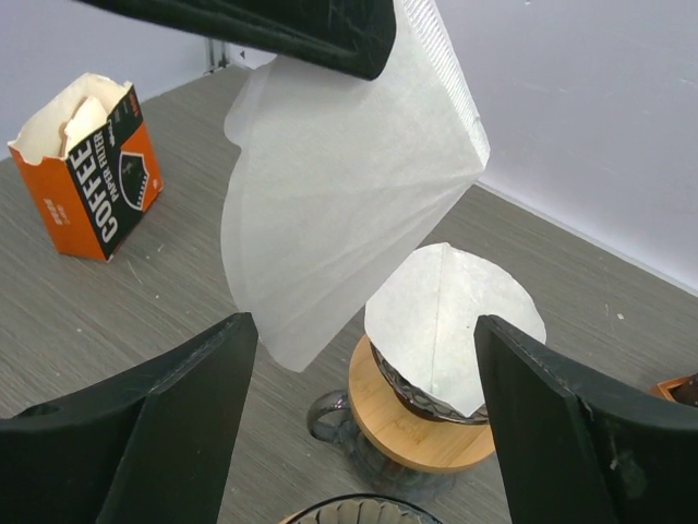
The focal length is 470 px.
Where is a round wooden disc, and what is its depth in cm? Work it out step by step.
Pixel: (433, 447)
Edge pixels: (349, 376), (472, 465)
Apparent size = √((472 − 349)² + (465 − 376)²) = 152 px
Real size ≈ 9.7 cm
Depth = focal length × real size / apparent size = 470 × 9.7 / 152 = 30.0 cm
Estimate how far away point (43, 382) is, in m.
0.392
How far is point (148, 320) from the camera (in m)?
0.447
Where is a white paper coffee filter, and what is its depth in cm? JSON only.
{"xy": [446, 288], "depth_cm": 28.4}
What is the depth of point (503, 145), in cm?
65.8
